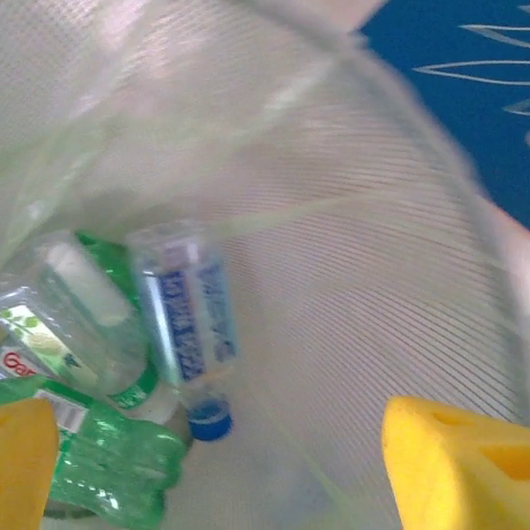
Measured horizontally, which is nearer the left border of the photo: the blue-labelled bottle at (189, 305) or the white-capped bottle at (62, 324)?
the white-capped bottle
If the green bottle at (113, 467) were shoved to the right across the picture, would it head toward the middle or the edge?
the middle
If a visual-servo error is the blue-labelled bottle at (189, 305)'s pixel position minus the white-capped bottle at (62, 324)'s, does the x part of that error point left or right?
right
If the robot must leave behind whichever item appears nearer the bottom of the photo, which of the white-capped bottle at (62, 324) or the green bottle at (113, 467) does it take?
the white-capped bottle
